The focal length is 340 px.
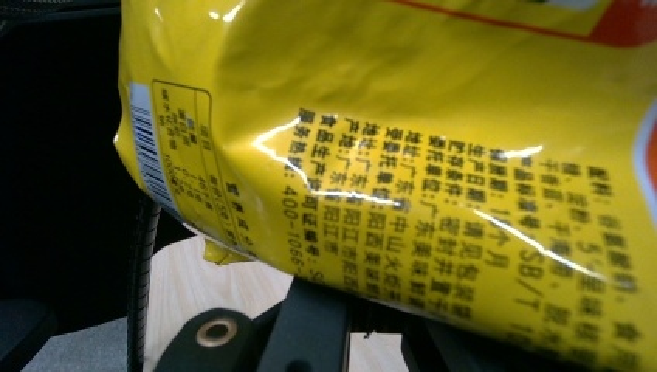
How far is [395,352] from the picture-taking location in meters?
0.221

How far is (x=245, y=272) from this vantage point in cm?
33.4

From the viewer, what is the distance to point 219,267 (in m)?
0.350

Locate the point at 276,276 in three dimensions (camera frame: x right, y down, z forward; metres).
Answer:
(-0.049, 0.086, 0.319)

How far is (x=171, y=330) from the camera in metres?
0.274

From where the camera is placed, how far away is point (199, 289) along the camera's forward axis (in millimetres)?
320

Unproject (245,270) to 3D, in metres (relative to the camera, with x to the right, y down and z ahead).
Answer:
(-0.082, 0.085, 0.336)

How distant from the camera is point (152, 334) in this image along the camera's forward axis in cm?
27.5

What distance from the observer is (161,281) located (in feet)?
1.130

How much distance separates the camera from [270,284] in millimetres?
311

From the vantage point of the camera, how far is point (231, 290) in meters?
0.310
